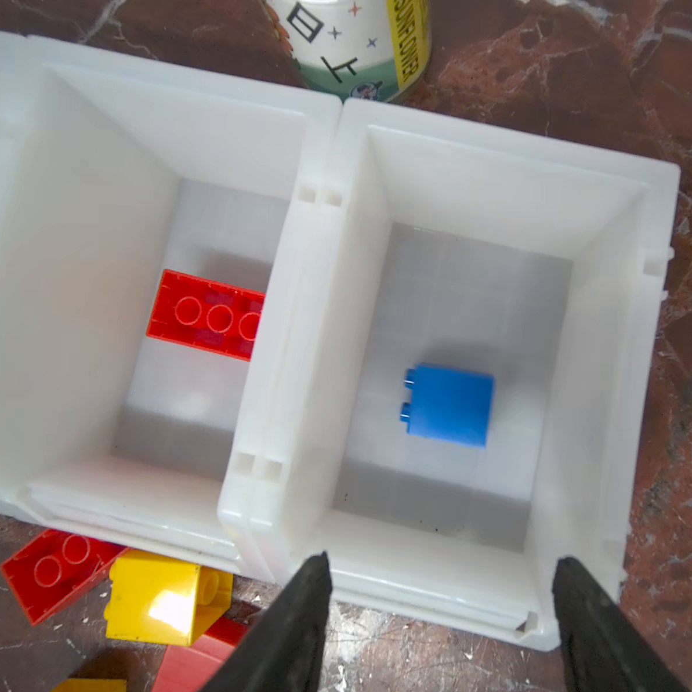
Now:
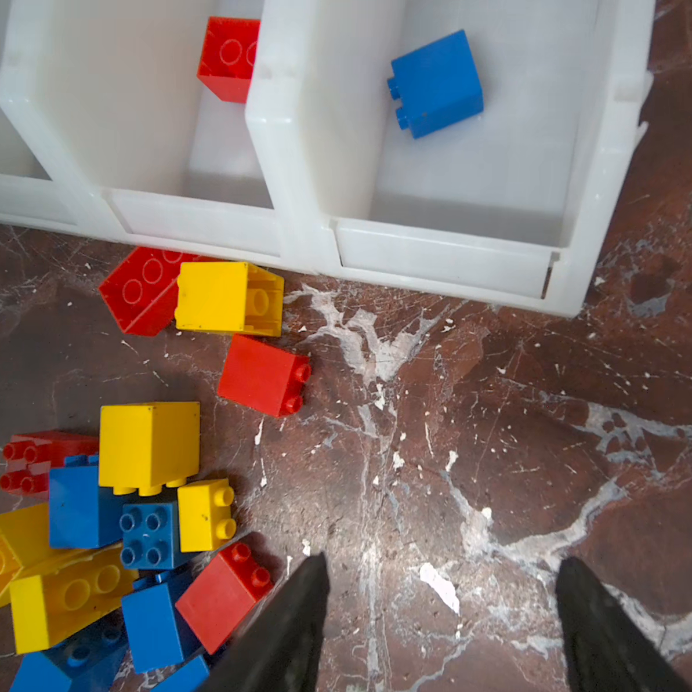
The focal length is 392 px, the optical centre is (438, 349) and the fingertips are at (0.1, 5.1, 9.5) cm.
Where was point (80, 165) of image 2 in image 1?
out of view
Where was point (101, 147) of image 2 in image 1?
[19, 443]
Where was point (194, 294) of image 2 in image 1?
[130, 599]
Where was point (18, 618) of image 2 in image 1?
out of view
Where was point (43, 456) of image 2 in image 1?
out of view
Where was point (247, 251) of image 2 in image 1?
[198, 553]
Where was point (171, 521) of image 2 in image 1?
out of view
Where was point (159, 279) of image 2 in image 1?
[84, 559]
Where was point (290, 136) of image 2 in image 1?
[270, 533]
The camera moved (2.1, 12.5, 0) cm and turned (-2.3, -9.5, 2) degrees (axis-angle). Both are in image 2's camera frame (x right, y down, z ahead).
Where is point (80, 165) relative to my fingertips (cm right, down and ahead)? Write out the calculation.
Same point in image 1: out of view, so can't triangulate
Estimated depth ≈ 18.1 cm
Right of the camera ≈ -16.6 cm
Down from the camera ≈ -8.0 cm
From the fingertips = (right, down, depth) − fingertips = (-16.6, -8.0, 18.1) − (0.1, 5.1, 9.5) = (-16.7, -13.1, 8.6) cm
Between the fingers? no
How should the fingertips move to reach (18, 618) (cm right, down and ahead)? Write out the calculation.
Same point in image 1: out of view, so can't triangulate
Estimated depth ≈ 18.6 cm
Right of the camera ≈ -20.1 cm
Down from the camera ≈ 12.0 cm
From the fingertips = (right, down, depth) − fingertips = (-20.1, 12.0, 18.6) − (0.1, 5.1, 9.5) = (-20.2, 6.9, 9.1) cm
Between the fingers? no
